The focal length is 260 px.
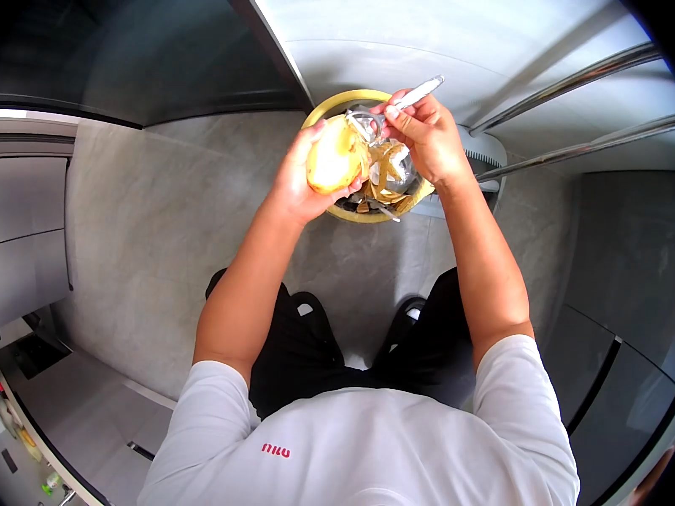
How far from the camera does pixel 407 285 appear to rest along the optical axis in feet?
2.530

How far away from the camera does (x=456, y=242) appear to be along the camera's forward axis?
33.7 cm

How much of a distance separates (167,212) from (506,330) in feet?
3.256

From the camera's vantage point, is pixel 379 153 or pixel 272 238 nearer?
pixel 272 238

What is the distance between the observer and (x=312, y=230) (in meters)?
0.759

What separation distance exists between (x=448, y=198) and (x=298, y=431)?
0.339 metres

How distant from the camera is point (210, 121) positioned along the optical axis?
2.367 feet

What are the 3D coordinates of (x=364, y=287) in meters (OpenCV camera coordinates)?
(0.081, 0.104, 0.774)

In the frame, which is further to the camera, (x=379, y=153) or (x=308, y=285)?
(x=308, y=285)

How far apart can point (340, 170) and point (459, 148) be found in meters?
0.157

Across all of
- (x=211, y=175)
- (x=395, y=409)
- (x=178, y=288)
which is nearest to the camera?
(x=395, y=409)

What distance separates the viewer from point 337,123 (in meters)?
0.297

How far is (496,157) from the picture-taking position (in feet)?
1.905

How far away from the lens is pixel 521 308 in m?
0.284

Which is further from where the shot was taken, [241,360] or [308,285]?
[308,285]

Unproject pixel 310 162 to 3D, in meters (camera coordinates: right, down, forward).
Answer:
(-0.032, -0.112, 0.307)

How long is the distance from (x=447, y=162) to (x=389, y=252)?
19.29 inches

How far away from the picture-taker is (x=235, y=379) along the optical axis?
28.2cm

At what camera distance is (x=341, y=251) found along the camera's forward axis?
76.9 centimetres

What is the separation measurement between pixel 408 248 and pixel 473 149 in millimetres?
356

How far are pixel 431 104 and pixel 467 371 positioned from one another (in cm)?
40.1

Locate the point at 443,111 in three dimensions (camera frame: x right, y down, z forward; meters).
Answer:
(0.138, -0.182, 0.277)

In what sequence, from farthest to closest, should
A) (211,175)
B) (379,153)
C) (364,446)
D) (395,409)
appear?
1. (211,175)
2. (379,153)
3. (395,409)
4. (364,446)
